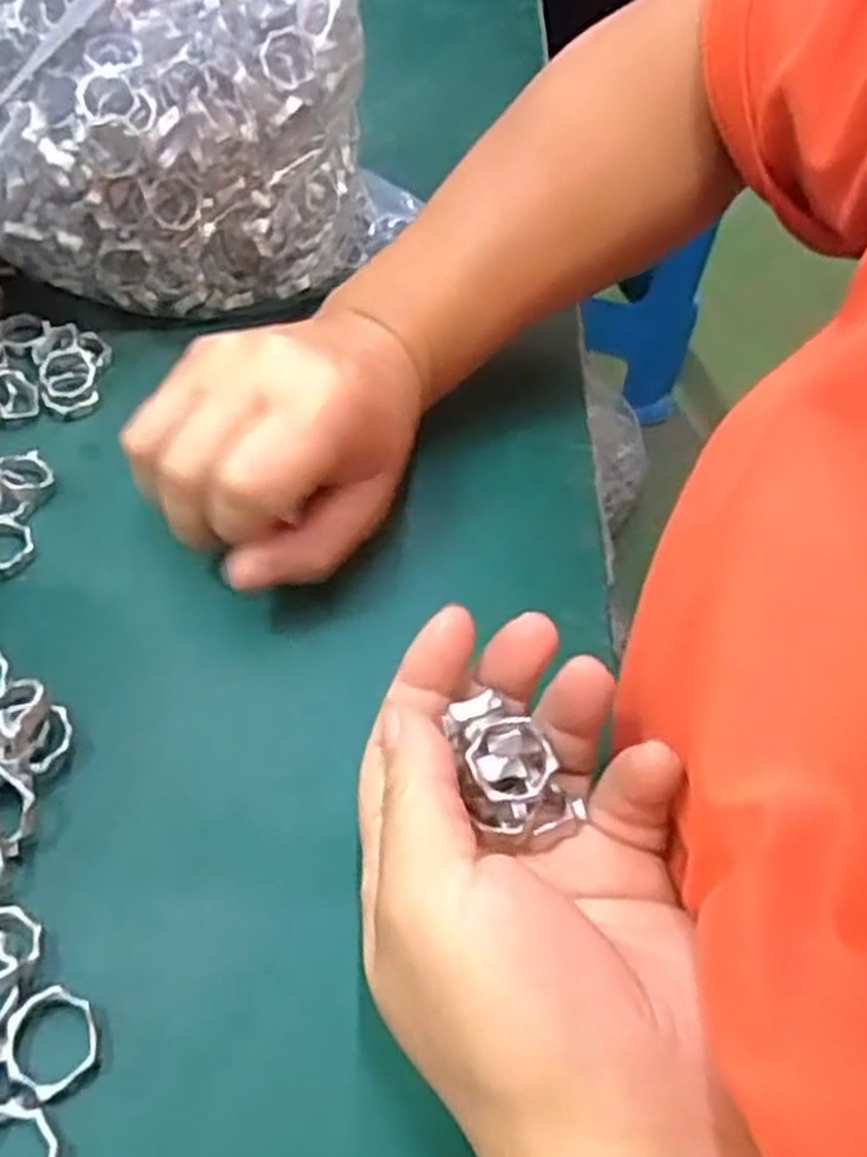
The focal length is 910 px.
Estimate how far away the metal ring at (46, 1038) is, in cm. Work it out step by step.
Edge pixels: (52, 986), (52, 1103)
Real span ≈ 2.7 cm
Span in the image = 1103 − 986 = 117 px
Depth = focal length × real span ÷ span in the image = 910 × 2.7 ÷ 117 = 21.0 cm
